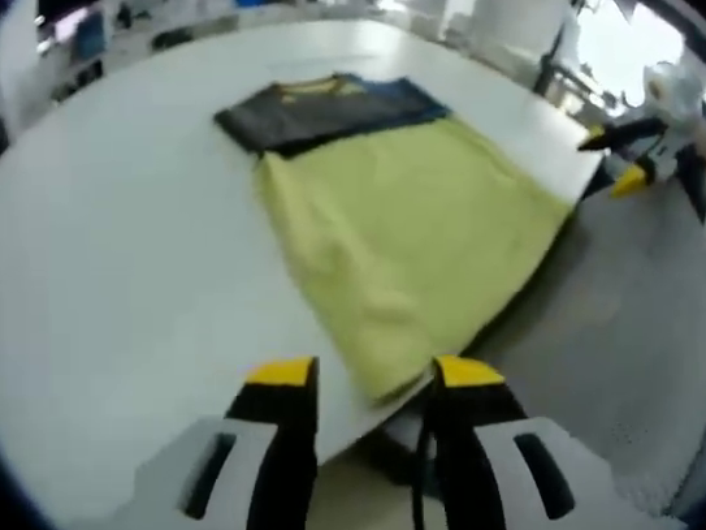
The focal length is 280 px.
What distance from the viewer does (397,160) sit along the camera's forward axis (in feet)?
0.951

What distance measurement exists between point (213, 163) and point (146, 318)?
181 mm

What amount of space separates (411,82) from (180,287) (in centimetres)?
47.6

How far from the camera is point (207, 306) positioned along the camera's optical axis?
180 mm

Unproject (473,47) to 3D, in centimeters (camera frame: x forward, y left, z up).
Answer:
(279.4, -170.0, 310.7)

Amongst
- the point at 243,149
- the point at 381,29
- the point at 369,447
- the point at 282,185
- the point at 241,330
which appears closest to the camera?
the point at 369,447

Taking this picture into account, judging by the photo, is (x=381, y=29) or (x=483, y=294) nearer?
(x=483, y=294)

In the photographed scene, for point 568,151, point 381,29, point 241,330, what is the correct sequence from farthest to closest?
point 381,29, point 568,151, point 241,330

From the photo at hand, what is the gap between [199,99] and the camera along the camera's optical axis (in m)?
0.353

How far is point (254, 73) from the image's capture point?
1.387 ft

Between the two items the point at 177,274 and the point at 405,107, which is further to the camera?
the point at 405,107

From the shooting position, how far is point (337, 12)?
1.701 meters

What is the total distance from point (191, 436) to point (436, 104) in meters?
0.482

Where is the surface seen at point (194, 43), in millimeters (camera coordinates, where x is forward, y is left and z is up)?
(612, 579, 746)

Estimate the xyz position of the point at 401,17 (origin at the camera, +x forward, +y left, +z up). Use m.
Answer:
(1.982, -0.448, 2.536)

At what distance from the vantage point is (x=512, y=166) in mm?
316

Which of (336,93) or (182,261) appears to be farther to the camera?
(336,93)

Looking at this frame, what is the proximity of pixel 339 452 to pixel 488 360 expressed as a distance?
4.91 inches

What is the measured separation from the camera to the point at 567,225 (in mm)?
277

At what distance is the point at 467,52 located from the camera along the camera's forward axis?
2.790m

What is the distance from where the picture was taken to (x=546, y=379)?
0.561ft

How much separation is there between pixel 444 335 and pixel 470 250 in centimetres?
8.7

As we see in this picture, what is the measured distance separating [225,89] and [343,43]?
17.09 inches
